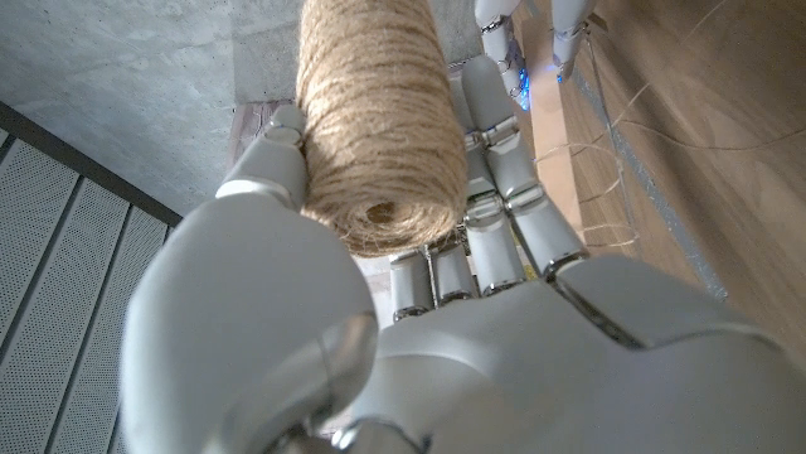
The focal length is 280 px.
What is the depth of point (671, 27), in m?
0.30
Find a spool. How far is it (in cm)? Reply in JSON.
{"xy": [378, 126], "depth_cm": 8.3}
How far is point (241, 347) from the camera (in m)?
0.04
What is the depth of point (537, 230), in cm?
9.7
